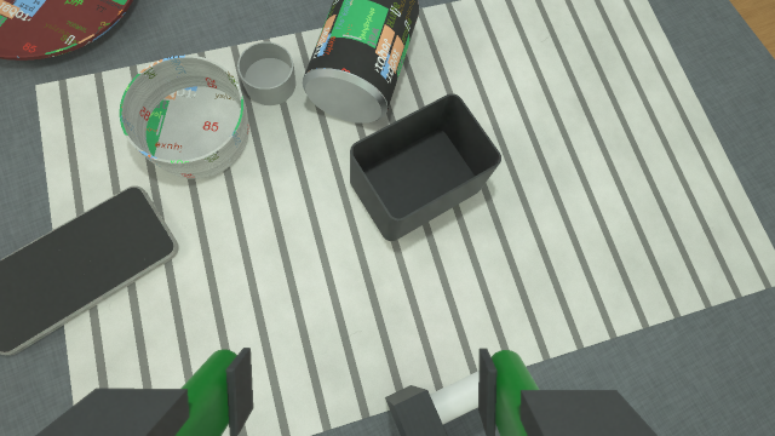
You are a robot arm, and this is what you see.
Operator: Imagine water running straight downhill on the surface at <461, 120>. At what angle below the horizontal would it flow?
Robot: 90°
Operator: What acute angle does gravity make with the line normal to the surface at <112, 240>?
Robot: 0°
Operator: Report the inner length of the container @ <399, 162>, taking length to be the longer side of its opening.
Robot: 10 cm
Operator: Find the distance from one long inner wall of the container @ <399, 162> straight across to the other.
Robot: 7 cm
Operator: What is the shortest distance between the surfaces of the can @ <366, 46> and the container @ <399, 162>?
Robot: 2 cm
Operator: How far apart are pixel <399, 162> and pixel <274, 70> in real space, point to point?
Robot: 14 cm
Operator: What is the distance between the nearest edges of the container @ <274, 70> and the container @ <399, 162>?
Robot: 9 cm
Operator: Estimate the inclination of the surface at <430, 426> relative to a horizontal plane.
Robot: 0°
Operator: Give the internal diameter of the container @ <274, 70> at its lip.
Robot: 4 cm
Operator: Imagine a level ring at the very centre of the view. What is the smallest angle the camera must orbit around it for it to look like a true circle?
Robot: 17°
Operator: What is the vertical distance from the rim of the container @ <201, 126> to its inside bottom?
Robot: 4 cm
